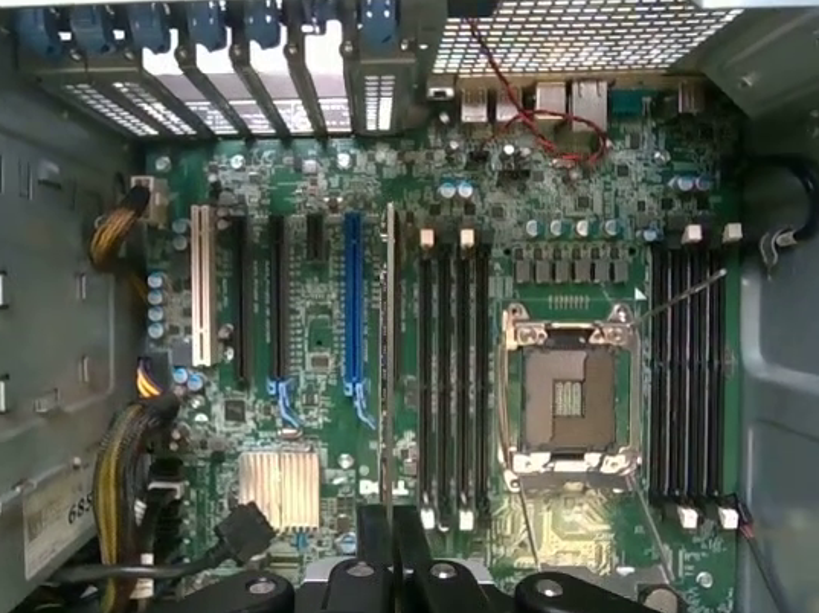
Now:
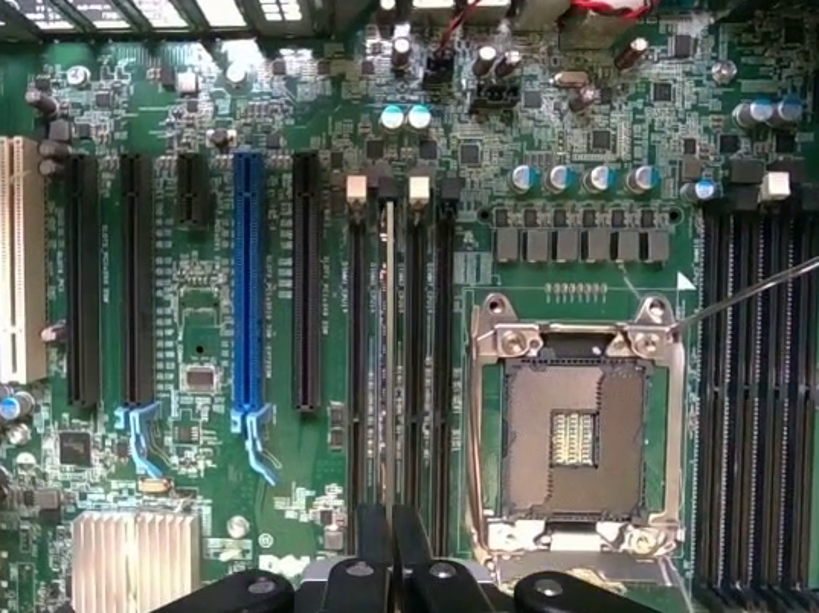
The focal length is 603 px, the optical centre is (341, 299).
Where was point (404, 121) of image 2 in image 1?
[455, 192]
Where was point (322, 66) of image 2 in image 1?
[399, 155]
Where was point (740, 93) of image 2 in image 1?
[673, 171]
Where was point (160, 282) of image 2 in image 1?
[293, 298]
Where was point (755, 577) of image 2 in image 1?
[689, 487]
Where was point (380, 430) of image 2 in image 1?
[440, 395]
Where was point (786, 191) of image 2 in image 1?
[699, 237]
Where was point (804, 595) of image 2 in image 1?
[720, 498]
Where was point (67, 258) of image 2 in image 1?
[234, 283]
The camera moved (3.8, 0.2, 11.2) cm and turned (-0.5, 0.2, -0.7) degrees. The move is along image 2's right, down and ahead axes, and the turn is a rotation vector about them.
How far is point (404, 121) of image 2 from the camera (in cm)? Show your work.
Same point in image 1: (455, 192)
Lens distortion: small
Corrected for the turn = (455, 192) rotated by (0.5, -0.2, 0.7) degrees = (454, 188)
Disparity in y = 188 - 121 = 67 px
Pixels from centre = 188 - 299 = -111 px
Depth = (focal length * move down - pixels from centre * move ahead) / disparity = (603 * 0.2 - (-111) * 11.2) / 67 = (120.6 - (-1243.2)) / 67 = 1363.8 / 67 = 20.4 cm
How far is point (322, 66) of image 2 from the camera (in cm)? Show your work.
Same point in image 1: (399, 155)
Lens distortion: small
Corrected for the turn = (399, 155) rotated by (0.5, -0.2, 0.7) degrees = (399, 150)
Disparity in y = 150 - 66 = 84 px
Pixels from centre = 150 - 299 = -149 px
Depth = (focal length * move down - pixels from centre * move ahead) / disparity = (603 * 0.2 - (-149) * 11.2) / 84 = (120.6 - (-1668.8)) / 84 = 1789.4 / 84 = 21.3 cm
